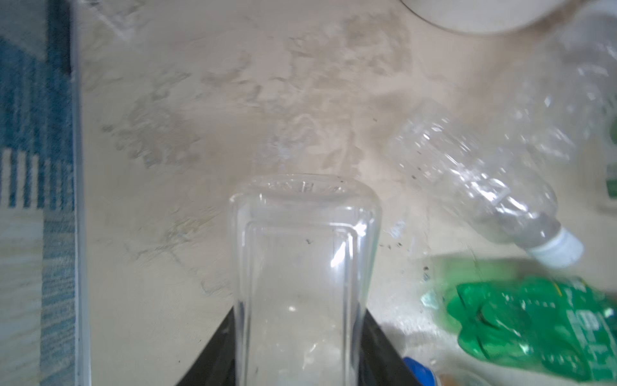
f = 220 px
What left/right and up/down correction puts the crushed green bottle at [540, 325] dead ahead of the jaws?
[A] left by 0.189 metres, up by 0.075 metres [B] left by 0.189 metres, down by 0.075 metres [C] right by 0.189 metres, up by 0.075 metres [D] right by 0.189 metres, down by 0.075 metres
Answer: D
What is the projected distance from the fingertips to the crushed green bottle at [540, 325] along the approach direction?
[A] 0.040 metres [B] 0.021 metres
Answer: A
